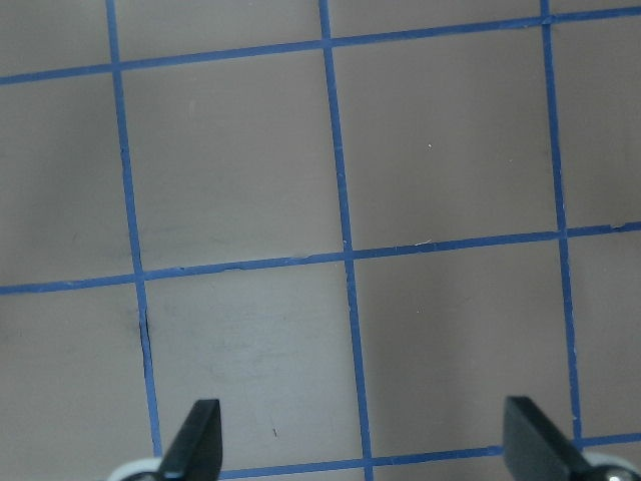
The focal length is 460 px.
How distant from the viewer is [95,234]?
0.53 meters

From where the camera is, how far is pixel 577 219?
518 mm

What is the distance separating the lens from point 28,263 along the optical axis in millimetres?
534

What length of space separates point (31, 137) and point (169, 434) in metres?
0.38

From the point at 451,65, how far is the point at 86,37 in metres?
0.41

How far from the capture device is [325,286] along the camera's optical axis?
52.7cm

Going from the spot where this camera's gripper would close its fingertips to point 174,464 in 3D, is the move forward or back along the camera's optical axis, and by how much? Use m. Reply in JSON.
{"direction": "back", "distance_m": 0.050}

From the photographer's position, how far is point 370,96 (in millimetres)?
519

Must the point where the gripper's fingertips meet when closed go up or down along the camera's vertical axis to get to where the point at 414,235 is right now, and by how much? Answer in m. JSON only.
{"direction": "up", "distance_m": 0.063}

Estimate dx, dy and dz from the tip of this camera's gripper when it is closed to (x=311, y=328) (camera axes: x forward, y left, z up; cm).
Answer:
(36.8, 2.7, -4.3)

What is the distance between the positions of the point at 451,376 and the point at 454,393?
0.065 ft

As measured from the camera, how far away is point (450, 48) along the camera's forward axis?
515 mm

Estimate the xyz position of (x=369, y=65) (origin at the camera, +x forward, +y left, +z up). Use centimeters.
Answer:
(51.8, -4.9, 19.5)

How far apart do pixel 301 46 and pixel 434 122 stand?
0.17 meters

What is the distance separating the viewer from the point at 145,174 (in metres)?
0.53

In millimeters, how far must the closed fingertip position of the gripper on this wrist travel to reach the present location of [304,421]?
402

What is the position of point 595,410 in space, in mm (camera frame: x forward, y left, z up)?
(523, -307, -194)

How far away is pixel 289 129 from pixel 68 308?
327mm

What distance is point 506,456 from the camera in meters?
0.14

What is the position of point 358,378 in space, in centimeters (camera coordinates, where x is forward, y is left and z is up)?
(52.9, -3.8, -15.8)

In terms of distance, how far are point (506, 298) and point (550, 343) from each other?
7.1 cm

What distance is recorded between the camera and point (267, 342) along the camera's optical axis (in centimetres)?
53.0
